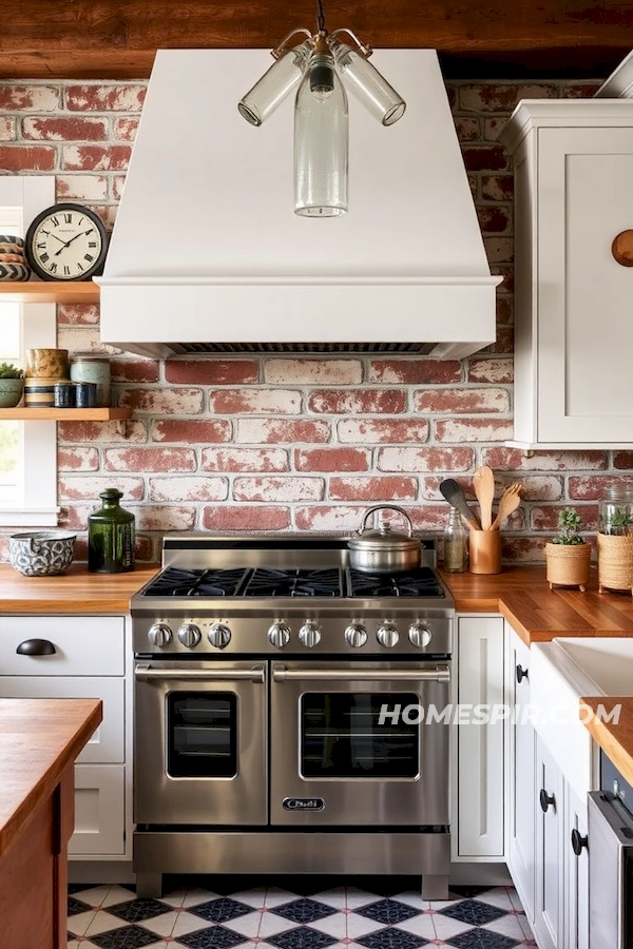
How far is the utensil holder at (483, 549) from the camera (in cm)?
310.9
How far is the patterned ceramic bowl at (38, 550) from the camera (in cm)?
304.1
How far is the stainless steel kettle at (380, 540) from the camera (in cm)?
295.9
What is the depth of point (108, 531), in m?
3.115
